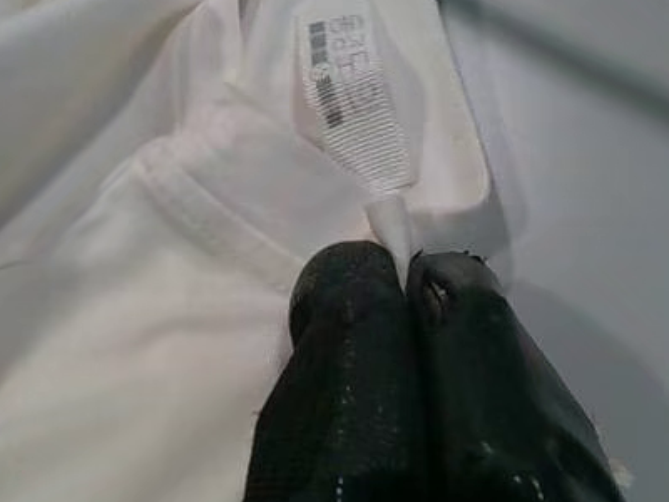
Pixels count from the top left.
Point (111, 337) is at a depth of 107 millimeters.
distance from point (278, 102) to the label near (357, 94) is roughly 15 millimeters
Seen from the camera, the collar near (385, 220) lies at a depth of 108 millimeters.
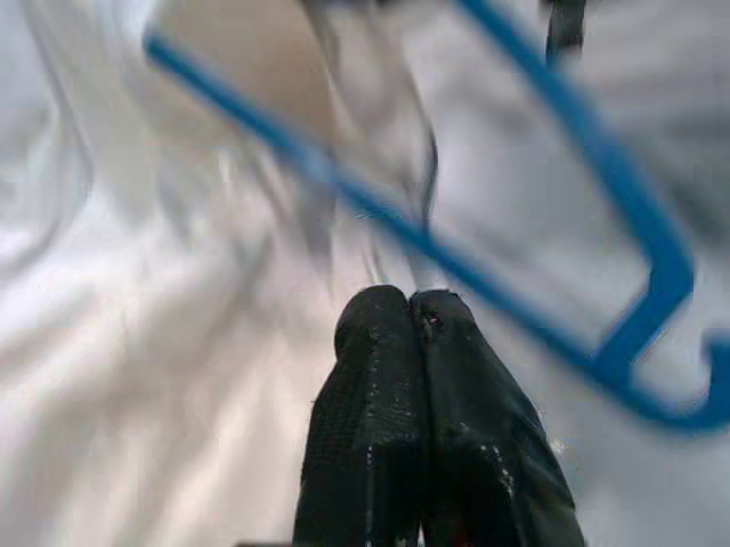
Point (391, 148) is at a depth of 225 millimeters.
distance from point (383, 414) to point (267, 276) is roughly 146 millimeters
Seen from the camera, point (449, 353) lies at a depth of 68 millimeters.
